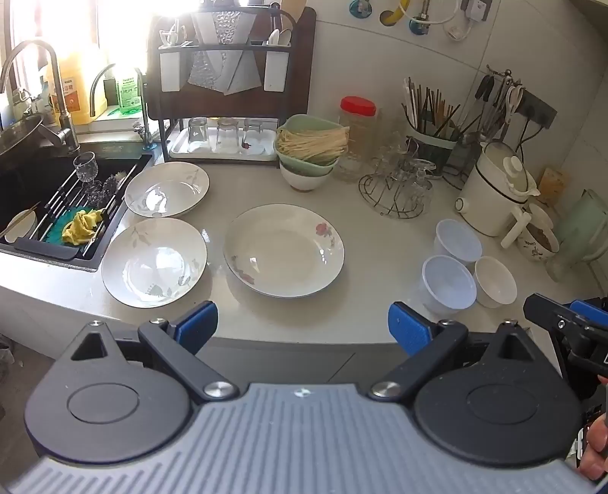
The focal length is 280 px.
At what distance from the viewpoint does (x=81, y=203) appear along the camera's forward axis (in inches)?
24.32

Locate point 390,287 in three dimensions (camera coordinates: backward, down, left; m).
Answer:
(-0.495, 0.086, -0.156)

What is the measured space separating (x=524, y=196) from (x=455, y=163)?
0.340 m

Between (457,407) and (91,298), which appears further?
(91,298)

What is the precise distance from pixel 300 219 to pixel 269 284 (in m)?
0.150

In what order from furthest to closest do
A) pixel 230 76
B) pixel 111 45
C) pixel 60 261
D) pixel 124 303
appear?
pixel 111 45, pixel 230 76, pixel 60 261, pixel 124 303

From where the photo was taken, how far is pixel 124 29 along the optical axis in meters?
0.575

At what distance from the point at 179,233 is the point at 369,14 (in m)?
0.670

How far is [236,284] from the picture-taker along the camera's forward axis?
45.1cm

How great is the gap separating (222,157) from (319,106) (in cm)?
29.9

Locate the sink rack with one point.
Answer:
(56, 208)

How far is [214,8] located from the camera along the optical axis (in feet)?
1.283

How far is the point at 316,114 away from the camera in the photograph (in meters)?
0.740

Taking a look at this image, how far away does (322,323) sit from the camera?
427 mm

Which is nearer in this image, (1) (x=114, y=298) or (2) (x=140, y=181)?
(1) (x=114, y=298)

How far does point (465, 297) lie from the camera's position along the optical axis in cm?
45.5

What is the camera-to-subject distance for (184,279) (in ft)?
1.409

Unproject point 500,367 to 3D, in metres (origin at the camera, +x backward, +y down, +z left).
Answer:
(-0.059, 0.035, -0.054)
